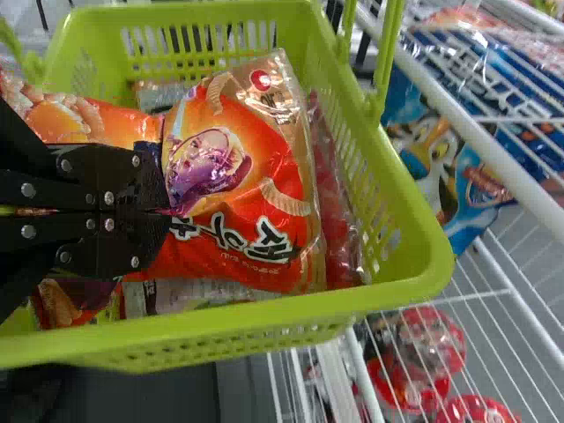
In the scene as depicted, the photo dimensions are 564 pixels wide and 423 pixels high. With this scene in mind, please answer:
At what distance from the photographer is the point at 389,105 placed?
1.560 ft

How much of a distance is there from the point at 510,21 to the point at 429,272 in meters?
0.43

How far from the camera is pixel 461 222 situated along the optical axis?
0.41m

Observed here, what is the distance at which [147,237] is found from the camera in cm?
15.0

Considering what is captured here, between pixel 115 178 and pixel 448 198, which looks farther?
pixel 448 198

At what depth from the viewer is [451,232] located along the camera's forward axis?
1.395 feet

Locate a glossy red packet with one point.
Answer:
(329,189)

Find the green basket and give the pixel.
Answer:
[422, 274]

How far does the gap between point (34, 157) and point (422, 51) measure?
0.45 metres

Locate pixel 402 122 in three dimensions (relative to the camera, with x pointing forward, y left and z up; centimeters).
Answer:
(46.3, -15.5, 11.6)

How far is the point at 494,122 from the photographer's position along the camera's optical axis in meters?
0.36

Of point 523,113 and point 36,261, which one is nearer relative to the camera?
point 36,261

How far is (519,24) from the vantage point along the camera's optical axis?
0.43 metres

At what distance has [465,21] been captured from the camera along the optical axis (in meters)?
0.43

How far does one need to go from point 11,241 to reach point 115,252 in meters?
0.04

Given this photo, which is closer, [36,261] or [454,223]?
[36,261]

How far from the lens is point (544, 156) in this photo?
33.3 cm

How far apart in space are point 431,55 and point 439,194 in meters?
0.17

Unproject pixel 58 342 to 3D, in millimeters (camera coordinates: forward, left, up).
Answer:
(158, 105, -61)

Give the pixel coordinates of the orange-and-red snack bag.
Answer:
[233,167]
